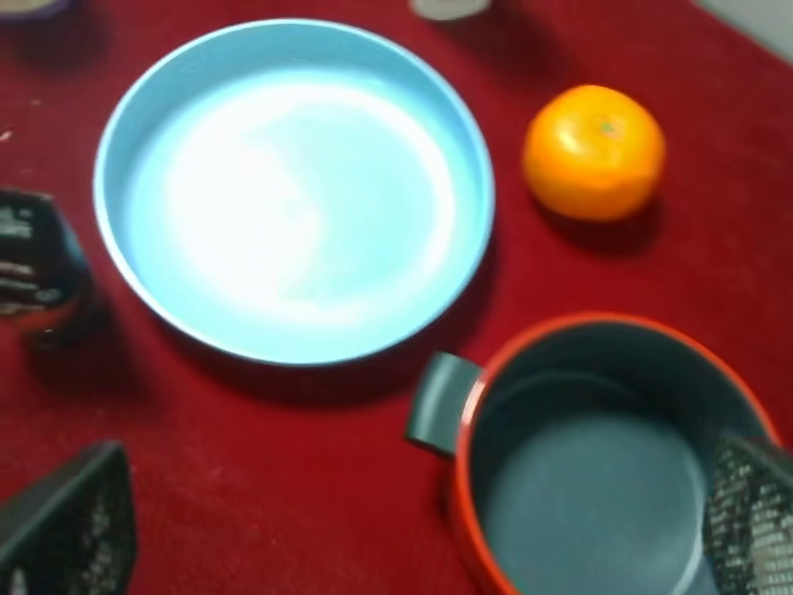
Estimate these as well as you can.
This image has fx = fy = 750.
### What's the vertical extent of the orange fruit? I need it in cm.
approx. 5.5 cm

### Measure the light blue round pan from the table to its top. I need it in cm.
approx. 3.1 cm

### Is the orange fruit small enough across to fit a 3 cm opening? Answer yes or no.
no

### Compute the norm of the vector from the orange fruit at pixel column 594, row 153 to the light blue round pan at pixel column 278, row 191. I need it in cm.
approx. 17.7 cm

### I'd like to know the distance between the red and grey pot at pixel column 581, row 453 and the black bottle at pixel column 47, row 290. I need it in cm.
approx. 26.9 cm

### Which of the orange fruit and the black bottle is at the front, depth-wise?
the black bottle

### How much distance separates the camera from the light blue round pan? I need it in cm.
approx. 43.4 cm

